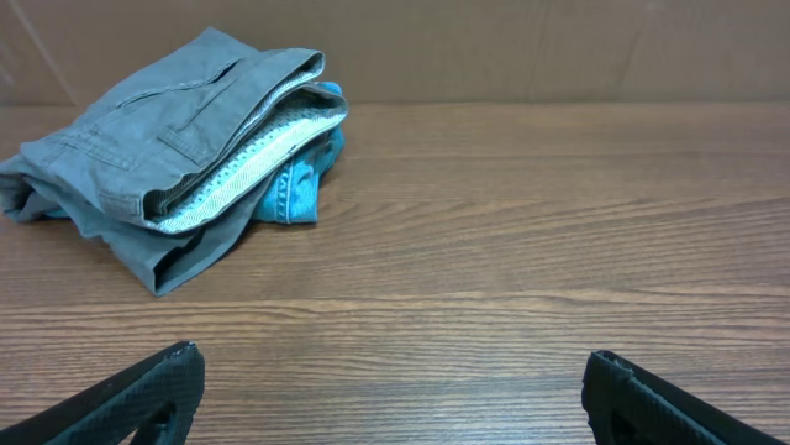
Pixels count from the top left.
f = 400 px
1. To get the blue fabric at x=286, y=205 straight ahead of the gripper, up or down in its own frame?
down
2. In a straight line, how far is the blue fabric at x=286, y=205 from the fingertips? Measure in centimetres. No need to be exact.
29 centimeters
